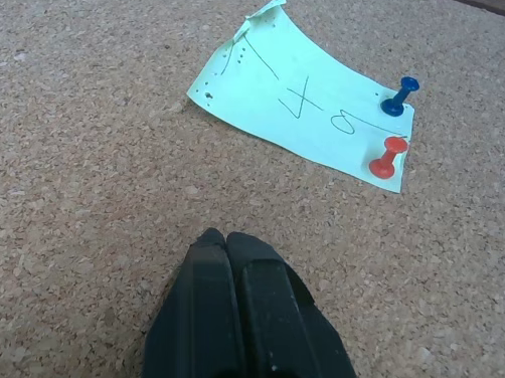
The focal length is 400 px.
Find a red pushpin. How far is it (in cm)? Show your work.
Location: (387, 159)
Endpoints: (376, 175), (403, 138)
Size in pixels = √((403 − 376)² + (175 − 138)²) = 46 px
Actual size ≈ 1.4 cm
Distance = focal length × actual size / size in pixels = 400 × 1.4 / 46 = 12.2 cm
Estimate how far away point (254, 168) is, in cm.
12.5
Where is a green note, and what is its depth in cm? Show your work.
Location: (305, 96)
Endpoints: (227, 41), (404, 165)
Size in pixels = √((404 − 227)² + (165 − 41)²) = 216 px
Actual size ≈ 7.4 cm
Distance = focal length × actual size / size in pixels = 400 × 7.4 / 216 = 13.7 cm
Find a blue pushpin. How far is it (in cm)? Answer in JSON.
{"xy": [396, 98], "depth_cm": 14.3}
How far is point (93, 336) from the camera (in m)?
0.09
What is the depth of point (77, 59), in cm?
14.7
